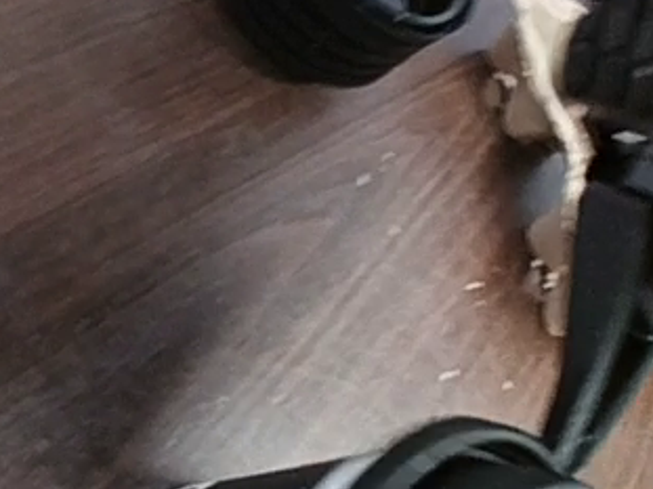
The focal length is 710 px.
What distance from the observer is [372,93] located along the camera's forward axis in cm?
31.9

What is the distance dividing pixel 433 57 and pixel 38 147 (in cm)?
22.1

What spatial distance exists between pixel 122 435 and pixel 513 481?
127 millimetres

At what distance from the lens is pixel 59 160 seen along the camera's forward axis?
0.212 metres

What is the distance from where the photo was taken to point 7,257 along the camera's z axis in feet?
0.634

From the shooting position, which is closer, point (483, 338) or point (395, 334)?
point (395, 334)

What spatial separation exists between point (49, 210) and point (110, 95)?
49 millimetres

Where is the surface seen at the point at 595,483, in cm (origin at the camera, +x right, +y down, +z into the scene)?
(14.9, 12.9, 35.4)

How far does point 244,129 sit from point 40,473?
14.6 centimetres

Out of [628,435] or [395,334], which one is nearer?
[395,334]

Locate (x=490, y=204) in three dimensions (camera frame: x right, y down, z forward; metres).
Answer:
(0.084, -0.020, 0.354)

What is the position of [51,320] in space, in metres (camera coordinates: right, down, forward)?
(-0.081, 0.023, 0.197)

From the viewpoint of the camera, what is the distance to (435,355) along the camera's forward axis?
0.977 feet

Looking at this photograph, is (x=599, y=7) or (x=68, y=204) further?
(x=68, y=204)

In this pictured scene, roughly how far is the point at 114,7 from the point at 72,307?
113 millimetres

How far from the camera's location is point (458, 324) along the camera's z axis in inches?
12.32

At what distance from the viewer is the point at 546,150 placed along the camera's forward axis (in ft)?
1.339

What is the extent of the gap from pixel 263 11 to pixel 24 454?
17.6 centimetres

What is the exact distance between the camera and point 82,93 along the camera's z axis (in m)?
0.223

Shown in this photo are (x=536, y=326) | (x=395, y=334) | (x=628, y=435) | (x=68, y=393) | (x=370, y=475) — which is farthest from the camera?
(x=628, y=435)

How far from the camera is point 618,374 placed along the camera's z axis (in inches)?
7.12

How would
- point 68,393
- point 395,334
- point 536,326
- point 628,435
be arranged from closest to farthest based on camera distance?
1. point 68,393
2. point 395,334
3. point 536,326
4. point 628,435

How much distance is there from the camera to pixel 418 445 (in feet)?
0.404
